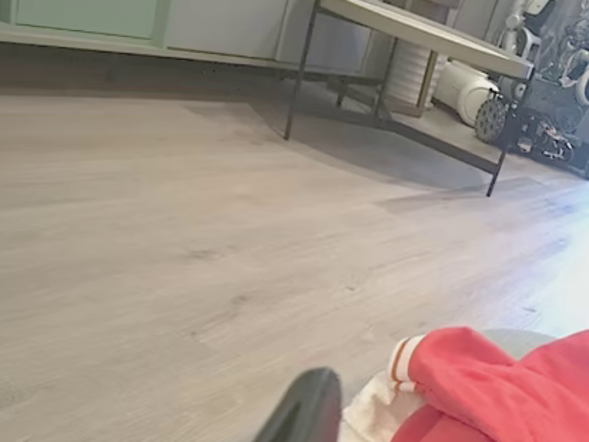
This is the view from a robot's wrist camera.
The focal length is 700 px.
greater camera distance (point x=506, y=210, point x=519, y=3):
point x=519, y=3
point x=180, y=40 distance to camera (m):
2.32
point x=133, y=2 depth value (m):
2.17
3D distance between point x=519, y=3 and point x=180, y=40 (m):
2.05
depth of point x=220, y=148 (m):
2.11
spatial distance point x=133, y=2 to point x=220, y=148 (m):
0.46
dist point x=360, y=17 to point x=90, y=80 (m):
0.85
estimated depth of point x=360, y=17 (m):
2.21
